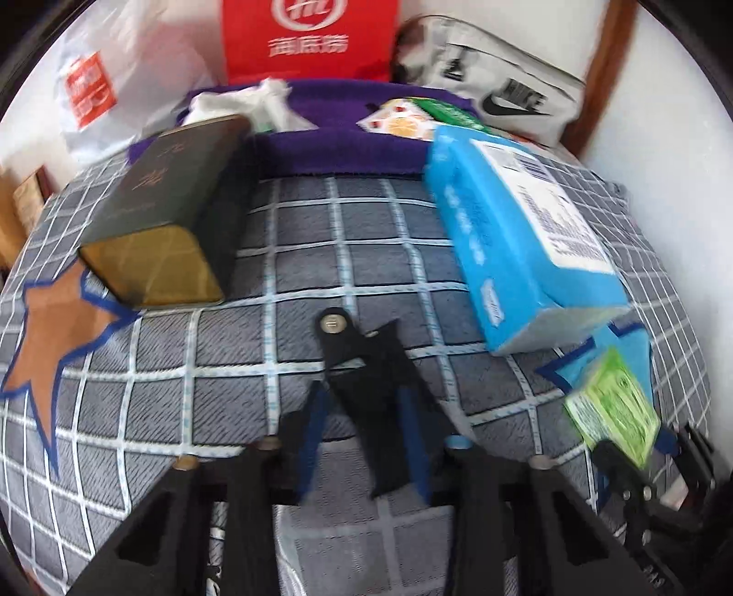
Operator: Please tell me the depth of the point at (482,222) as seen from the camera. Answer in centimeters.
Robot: 13.3cm
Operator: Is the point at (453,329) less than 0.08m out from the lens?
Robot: No
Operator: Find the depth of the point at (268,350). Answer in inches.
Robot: 5.1in
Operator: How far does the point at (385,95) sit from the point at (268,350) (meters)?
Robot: 0.359m
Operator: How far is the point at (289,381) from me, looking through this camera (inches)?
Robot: 4.9in
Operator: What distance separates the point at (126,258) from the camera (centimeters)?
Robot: 9.6cm
